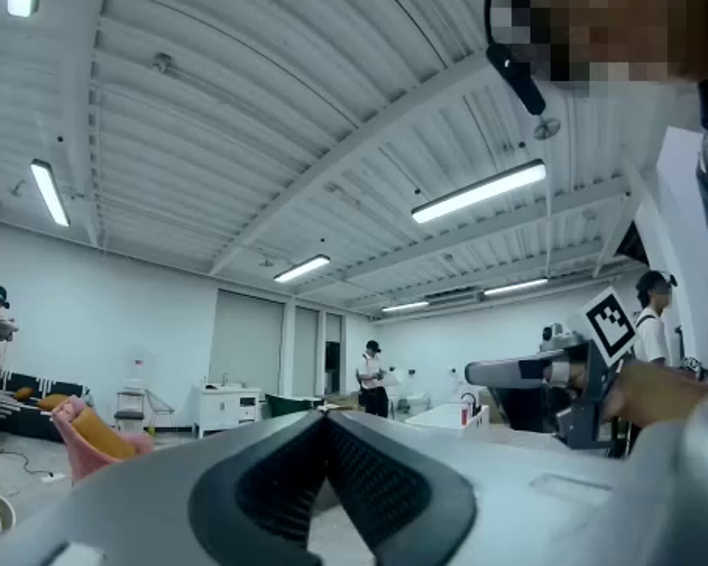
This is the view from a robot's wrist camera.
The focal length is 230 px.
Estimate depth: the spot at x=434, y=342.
233.3 in, roughly.
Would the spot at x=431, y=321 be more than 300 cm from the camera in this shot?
yep
